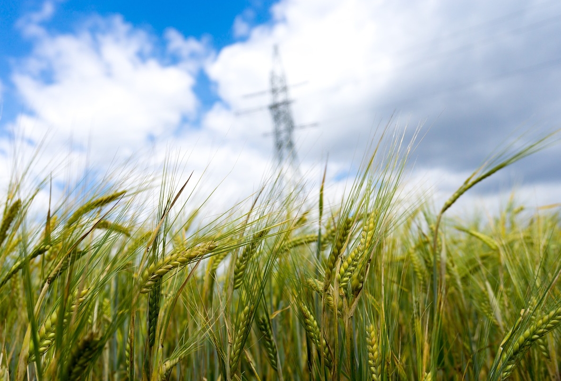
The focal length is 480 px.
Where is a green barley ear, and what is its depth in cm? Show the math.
Position in the image: (357, 252)
Edge pixels: (339, 287), (375, 213)
Apparent size = sqrt((375 - 339)^2 + (287 - 213)^2) = 82 px
Real size ≈ 7.5 cm
Depth = focal length * real size / apparent size = 480 * 7.5 / 82 = 43.9 cm
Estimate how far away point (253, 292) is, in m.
0.48
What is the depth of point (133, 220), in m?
0.50
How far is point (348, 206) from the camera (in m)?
0.49
